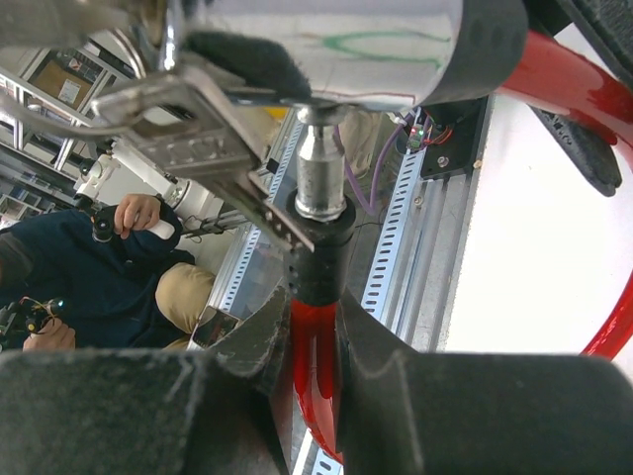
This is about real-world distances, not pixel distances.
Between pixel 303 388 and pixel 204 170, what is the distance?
7.7cm

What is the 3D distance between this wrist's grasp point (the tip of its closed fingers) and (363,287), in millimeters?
347

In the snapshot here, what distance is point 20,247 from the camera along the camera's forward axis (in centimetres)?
92.7

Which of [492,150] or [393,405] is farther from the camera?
[492,150]

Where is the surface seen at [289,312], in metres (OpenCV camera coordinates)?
(-0.008, 0.020, 0.107)

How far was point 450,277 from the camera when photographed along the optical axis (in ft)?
1.302

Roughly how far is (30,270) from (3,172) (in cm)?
222.0

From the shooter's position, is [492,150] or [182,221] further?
[182,221]

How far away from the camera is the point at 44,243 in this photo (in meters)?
0.966

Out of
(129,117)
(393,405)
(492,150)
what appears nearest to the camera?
(393,405)

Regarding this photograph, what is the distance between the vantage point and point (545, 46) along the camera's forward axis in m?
0.078

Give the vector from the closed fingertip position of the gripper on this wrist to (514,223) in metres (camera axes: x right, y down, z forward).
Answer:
(0.190, -0.034, 0.218)

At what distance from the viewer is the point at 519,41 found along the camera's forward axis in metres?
0.069

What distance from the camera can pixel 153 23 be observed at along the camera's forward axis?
5.9 centimetres

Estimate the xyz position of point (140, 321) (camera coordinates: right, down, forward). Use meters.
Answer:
(-0.450, 0.205, 0.974)

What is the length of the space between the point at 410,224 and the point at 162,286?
23.44 inches

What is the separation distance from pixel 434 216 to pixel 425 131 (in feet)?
0.479

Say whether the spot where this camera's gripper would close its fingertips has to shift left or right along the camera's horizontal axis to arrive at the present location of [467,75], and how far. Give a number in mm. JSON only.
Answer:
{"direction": "right", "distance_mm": 28}

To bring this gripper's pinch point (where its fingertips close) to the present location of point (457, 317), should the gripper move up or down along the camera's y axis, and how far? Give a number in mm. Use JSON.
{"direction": "down", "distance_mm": 56}

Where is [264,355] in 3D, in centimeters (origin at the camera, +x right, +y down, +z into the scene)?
(-1.0, 2.3, 7.5)

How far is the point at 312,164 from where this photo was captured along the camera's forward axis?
0.248ft

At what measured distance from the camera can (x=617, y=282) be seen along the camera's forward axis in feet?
0.927

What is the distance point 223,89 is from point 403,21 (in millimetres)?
31

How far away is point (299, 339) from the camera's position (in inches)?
4.30

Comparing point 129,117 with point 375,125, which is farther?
point 375,125

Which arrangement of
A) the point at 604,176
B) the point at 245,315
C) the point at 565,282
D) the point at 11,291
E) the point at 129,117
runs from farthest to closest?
the point at 11,291, the point at 245,315, the point at 565,282, the point at 604,176, the point at 129,117

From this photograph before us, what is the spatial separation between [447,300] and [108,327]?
889 mm
